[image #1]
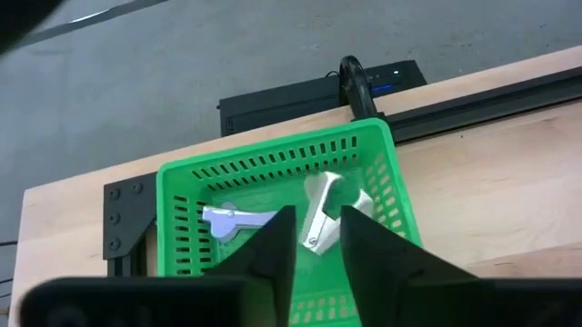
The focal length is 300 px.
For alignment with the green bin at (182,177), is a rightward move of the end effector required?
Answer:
No.
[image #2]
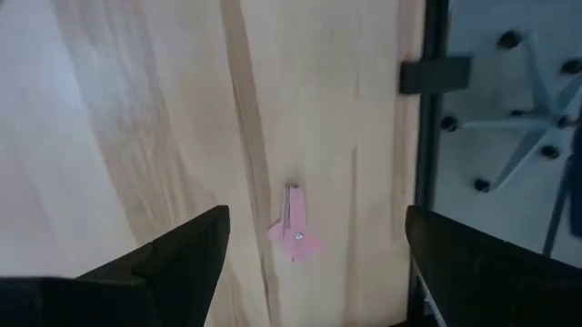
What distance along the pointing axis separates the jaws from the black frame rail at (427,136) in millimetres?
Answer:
139
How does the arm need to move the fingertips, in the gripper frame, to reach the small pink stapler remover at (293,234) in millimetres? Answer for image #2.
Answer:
left: 10, down: 80, forward: 112
